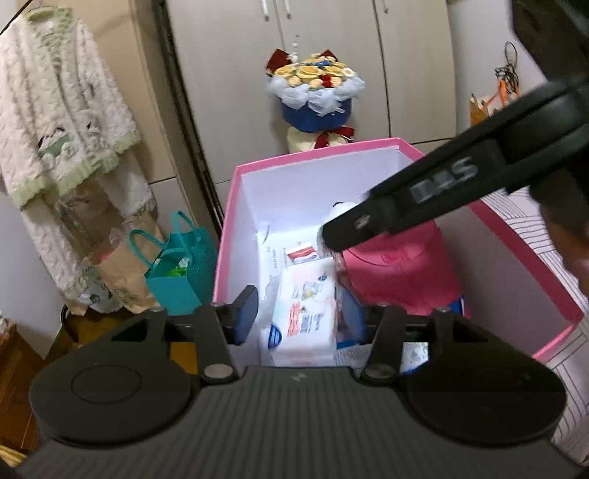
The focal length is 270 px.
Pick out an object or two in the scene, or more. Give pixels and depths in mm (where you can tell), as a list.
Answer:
- teal bag (176, 272)
- folded pink cloth (396, 271): 205 mm
- pink box (316, 155): 316 mm
- flower bouquet (315, 92): 627 mm

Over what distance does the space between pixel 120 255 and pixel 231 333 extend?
37.37 inches

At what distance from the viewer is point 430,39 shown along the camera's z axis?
2.619 feet

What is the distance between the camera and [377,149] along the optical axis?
317mm

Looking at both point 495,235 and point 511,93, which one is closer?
point 495,235

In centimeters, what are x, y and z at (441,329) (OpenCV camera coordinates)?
(4.7, 3.3, 7.6)

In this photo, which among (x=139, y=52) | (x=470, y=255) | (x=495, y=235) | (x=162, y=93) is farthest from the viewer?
(x=162, y=93)

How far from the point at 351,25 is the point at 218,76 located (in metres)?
0.49

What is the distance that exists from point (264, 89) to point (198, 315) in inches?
35.74

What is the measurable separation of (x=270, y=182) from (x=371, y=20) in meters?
0.86

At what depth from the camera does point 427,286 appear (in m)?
0.19

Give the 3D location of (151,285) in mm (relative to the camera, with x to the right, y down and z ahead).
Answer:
(-488, 195, 816)

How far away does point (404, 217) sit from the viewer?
93 mm

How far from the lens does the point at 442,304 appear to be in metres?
0.18

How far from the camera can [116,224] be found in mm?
1058

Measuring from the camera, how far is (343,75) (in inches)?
25.47

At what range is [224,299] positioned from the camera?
0.16 metres

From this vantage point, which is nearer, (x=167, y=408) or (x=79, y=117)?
(x=167, y=408)
